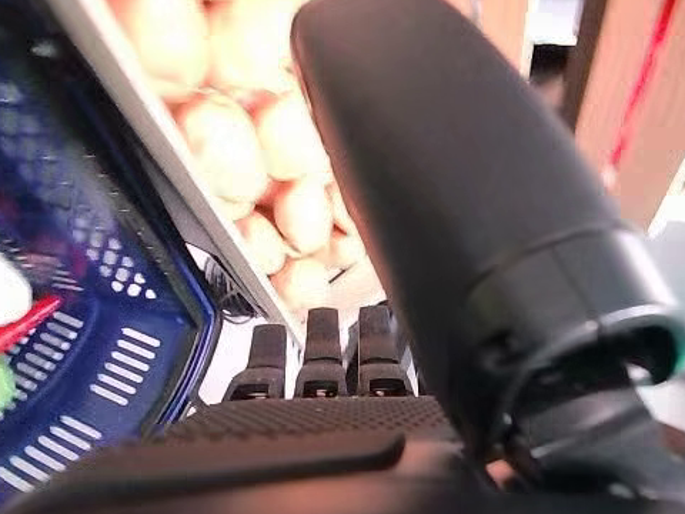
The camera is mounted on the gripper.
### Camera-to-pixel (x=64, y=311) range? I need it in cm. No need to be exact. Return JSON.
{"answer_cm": 55}

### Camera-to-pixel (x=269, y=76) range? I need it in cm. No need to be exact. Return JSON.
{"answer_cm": 30}

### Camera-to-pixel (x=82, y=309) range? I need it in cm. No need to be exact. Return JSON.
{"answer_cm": 55}

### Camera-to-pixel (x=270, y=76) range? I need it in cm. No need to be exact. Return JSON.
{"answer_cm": 30}

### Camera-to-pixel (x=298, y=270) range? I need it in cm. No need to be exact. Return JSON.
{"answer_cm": 44}

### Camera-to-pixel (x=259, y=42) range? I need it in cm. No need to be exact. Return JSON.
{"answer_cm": 29}

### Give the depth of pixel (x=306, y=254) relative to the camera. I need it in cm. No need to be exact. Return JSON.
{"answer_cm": 43}

